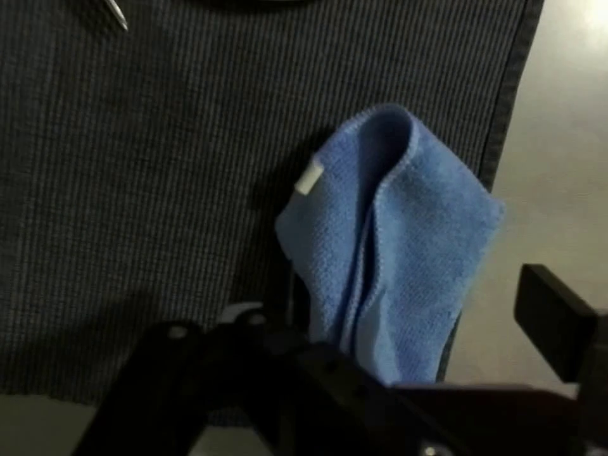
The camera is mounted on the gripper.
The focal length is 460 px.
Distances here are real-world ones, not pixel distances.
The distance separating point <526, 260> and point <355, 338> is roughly 11 centimeters.
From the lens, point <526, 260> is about 24 centimeters away.
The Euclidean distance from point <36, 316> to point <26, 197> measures 6 centimeters.
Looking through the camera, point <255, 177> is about 21 centimeters away.
